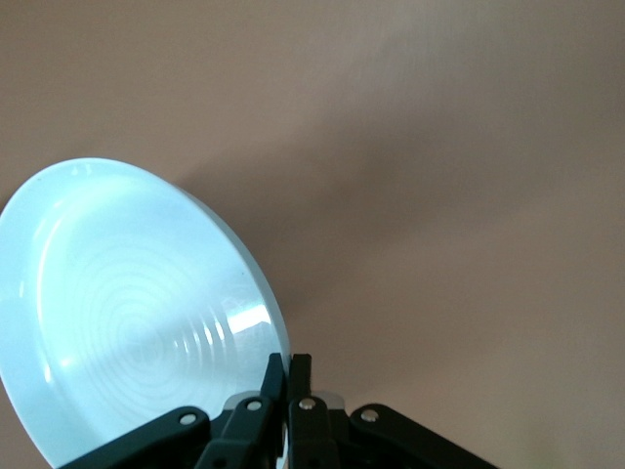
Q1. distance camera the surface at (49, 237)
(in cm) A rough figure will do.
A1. About 17 cm from the camera.

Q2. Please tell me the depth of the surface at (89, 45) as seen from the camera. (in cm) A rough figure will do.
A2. 36 cm from the camera.

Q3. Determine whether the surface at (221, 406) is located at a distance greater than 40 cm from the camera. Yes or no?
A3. No

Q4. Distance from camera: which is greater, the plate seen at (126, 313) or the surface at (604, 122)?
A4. Probably the surface at (604, 122).

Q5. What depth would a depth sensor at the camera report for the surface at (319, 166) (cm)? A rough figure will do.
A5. About 37 cm from the camera.

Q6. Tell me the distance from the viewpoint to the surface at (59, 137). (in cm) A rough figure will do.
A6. Looks like 39 cm.

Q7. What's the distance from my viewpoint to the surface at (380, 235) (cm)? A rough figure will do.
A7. It's 39 cm away.

